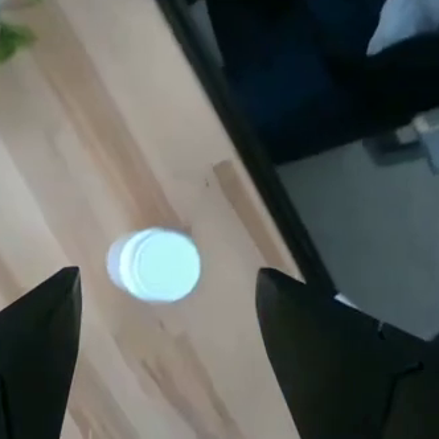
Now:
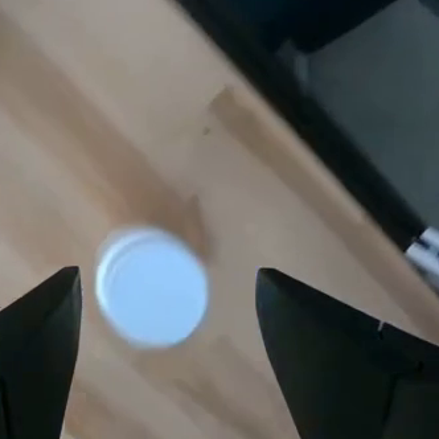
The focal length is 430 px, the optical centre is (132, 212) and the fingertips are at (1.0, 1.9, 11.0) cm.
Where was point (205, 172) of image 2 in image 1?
[200, 211]
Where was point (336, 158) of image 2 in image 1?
[288, 229]
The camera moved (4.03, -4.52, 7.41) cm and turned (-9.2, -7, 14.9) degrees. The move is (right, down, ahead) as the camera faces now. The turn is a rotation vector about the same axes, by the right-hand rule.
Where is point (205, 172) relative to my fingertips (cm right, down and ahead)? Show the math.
Same point in image 1: (200, 211)
Lens distortion: small
With the camera's turn undone = (200, 211) rotated by (9.2, 7, -14.9) degrees = (244, 116)
Shift in y = 116 − 172 = -56 px
Pixels from centre = 116 − 212 = -96 px
Depth = (focal length × move down − pixels from centre × move ahead) / shift = (430 × (-4.52) − (-96) × 7.41) / (-56) = (-1943.6 − (-711.36)) / (-56) = -1232.24 / (-56) = 22.0 cm
Right of the camera = (x − centre x) × depth / focal length = (205 − 132) × 22.0 / 430 = 3.7 cm
Down from the camera = (y − centre y) × depth / focal length = (172 − 212) × 22.0 / 430 = -2.0 cm
Offset = (right, down, depth) − fingertips = (3.7, -2.0, 22.0) − (1.0, 1.9, 11.0) = (2.7, -3.9, 11.0) cm
If I closed now, would that point be between the fingertips? no
